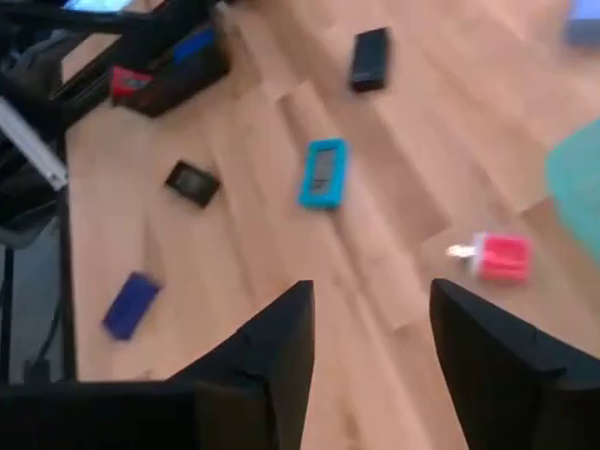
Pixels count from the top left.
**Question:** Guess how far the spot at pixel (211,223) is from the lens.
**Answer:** 43.2 cm or so.

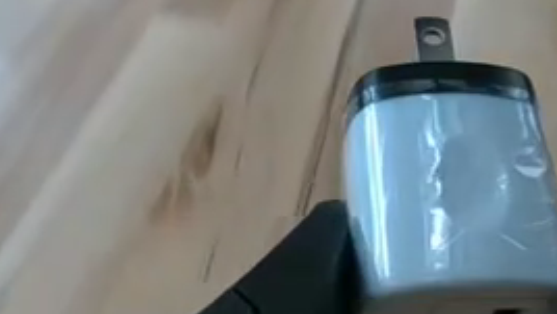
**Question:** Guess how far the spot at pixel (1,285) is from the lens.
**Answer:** 23.1 cm or so.

